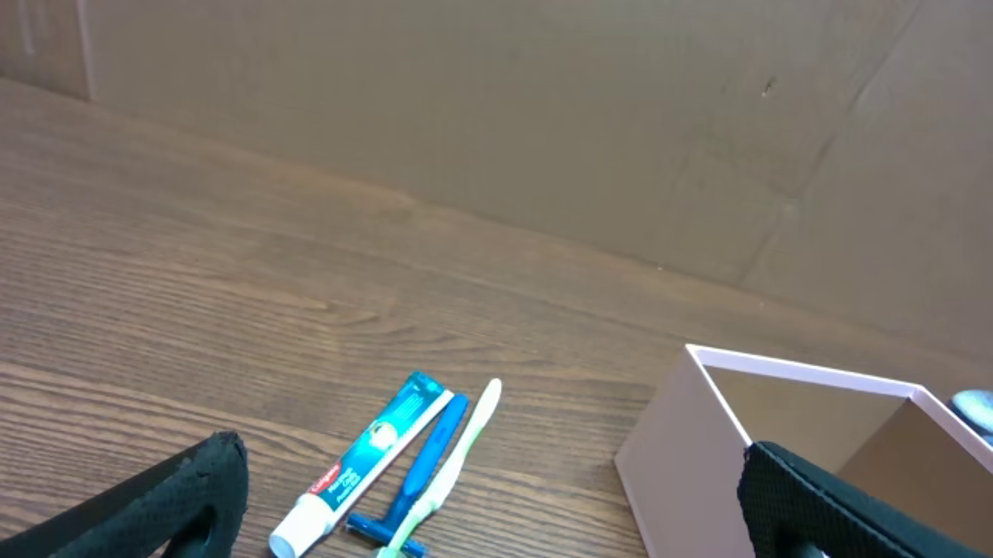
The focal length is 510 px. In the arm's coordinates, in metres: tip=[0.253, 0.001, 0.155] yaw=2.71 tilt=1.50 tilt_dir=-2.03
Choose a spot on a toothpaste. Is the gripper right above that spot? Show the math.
Toothpaste: at (422, 397)
Going straight down, the gripper lands: below the picture
Gap right in the picture ≈ 0.000 m
Gap up in the picture ≈ 0.173 m
Picture right, in the arm's axes = (cos(yaw), sin(yaw)) = (cos(2.71), sin(2.71)) = (-0.908, 0.418)
Picture up, in the arm's axes = (-sin(yaw), cos(yaw)) = (-0.418, -0.908)
Move = gap right · picture right + gap up · picture up = 0.000 · (-0.908, 0.418) + 0.173 · (-0.418, -0.908) = (-0.072, -0.157) m
Goal = tip + move = (0.253, 0.001) + (-0.072, -0.157) = (0.181, -0.156) m
Distance to move = √((-0.072)² + (-0.157)²) = 0.173 m
Lined up (within 0.02 m)? 0.173 ≥ 0.02, so no
